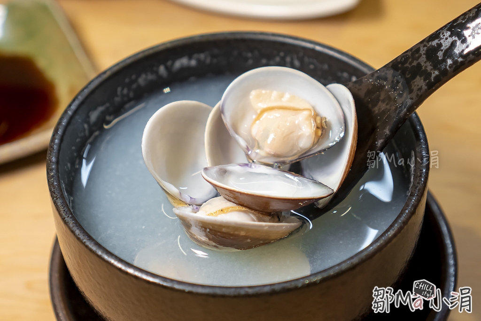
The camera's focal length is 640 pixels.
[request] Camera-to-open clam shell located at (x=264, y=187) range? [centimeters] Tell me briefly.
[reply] I'd say 19.9 cm.
